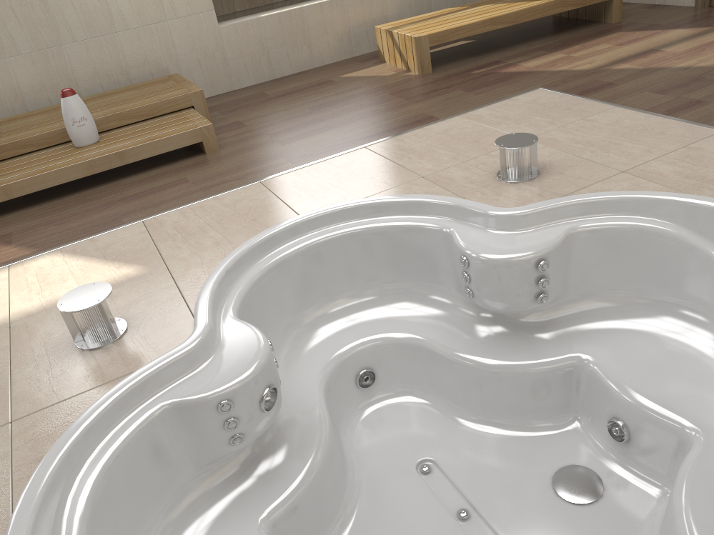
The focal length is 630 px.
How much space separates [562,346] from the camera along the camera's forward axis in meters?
2.05

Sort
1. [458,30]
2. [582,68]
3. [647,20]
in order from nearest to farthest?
[582,68], [458,30], [647,20]

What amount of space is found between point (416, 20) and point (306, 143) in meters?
1.60

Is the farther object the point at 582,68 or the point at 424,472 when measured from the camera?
the point at 582,68

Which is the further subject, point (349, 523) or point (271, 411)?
point (349, 523)

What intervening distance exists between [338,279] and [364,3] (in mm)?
2731

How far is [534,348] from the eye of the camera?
2.06m

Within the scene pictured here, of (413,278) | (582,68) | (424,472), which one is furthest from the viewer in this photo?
(582,68)

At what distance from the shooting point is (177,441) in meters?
1.64

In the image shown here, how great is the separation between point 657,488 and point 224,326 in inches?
52.3

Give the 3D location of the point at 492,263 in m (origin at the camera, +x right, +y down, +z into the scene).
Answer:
(0.42, -0.01, 1.94)

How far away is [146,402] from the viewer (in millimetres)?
1596

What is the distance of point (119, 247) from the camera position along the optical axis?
7.62ft

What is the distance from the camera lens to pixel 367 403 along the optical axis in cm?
230

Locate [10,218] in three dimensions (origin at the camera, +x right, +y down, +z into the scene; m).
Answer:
(-1.51, -0.21, 2.77)

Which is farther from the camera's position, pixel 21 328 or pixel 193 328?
pixel 21 328

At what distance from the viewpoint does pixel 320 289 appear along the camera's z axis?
232 cm

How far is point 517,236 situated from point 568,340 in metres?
0.39

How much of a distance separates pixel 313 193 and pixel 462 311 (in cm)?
74

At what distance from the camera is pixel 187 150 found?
3204 mm

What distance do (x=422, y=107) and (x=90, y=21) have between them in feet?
6.62

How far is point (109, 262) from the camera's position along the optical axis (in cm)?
223

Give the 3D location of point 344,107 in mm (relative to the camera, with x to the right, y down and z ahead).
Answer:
(-69, -862, 3410)
